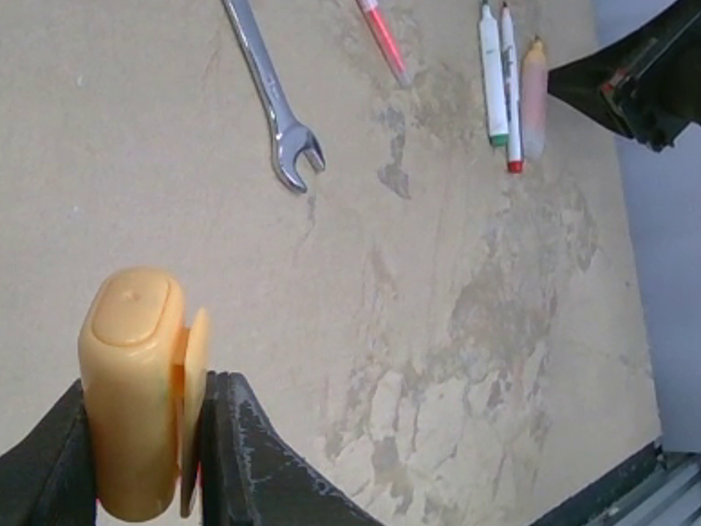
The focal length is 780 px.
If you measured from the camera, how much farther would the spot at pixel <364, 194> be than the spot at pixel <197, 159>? The spot at pixel <364, 194> is farther by 3.9 in.
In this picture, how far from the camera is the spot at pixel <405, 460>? 18.5 in.
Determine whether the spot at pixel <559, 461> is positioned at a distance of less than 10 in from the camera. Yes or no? no
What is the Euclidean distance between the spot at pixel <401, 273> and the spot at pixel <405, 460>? I'd say 4.3 in.
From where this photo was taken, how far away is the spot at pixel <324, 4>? Estimated at 18.0 in.
